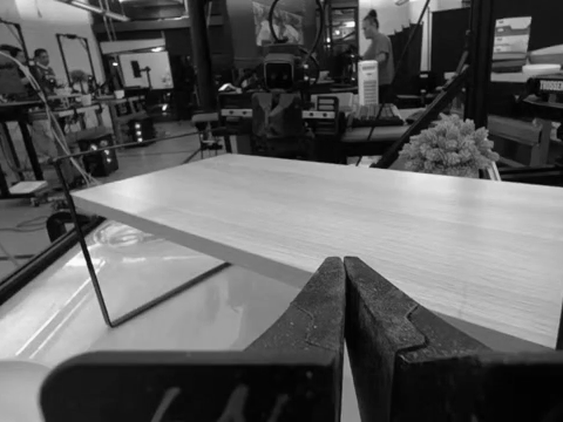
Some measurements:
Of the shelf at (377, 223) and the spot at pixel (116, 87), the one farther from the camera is the spot at pixel (116, 87).
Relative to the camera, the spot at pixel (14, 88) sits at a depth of 363 centimeters.
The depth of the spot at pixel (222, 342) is 37 centimeters.
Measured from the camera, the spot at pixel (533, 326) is 13 centimeters away.
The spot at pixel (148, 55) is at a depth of 432 centimeters.
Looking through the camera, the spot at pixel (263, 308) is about 42 centimeters away.
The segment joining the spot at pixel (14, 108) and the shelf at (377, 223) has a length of 421 centimeters.
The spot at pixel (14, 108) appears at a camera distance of 355 centimeters.
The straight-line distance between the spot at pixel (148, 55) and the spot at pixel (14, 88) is 133 centimeters.
